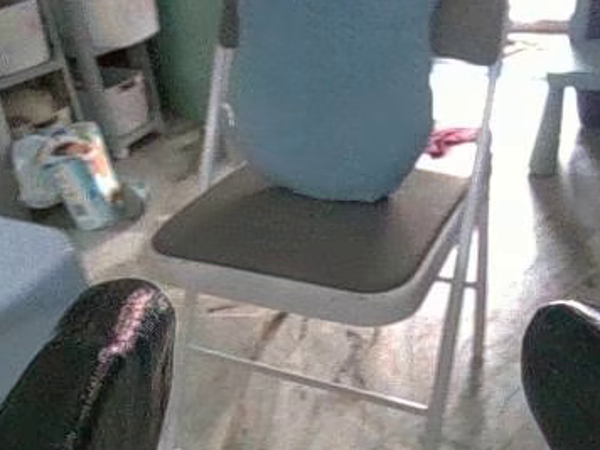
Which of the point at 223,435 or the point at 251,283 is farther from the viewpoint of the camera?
the point at 223,435

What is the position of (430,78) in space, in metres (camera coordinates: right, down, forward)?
(0.165, -0.184, 0.881)

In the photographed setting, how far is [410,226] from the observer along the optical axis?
859 mm

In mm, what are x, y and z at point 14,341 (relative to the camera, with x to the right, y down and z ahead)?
(-109, 45, 260)

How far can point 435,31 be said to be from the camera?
2.939 feet

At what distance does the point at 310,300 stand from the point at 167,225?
0.239m

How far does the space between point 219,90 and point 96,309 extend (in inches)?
37.12

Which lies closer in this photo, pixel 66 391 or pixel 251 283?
pixel 66 391

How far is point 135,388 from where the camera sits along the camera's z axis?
0.080 m

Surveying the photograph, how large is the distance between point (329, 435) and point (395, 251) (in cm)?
40.8

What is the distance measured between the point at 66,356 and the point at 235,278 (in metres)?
0.734

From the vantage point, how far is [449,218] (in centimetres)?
87.7

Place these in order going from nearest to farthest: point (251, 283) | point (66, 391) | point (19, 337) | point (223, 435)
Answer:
1. point (66, 391)
2. point (19, 337)
3. point (251, 283)
4. point (223, 435)

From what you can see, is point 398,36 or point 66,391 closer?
point 66,391

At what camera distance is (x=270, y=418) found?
43.79 inches

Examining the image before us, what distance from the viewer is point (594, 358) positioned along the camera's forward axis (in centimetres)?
8.3

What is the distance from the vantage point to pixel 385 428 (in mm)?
1076

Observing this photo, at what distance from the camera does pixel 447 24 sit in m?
0.888

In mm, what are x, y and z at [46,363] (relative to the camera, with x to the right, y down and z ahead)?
(-28, 15, 75)

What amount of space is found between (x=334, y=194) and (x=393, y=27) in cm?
22.1

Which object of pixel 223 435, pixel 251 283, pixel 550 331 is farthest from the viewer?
pixel 223 435

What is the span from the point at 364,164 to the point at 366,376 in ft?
1.473

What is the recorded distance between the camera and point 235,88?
37.49 inches
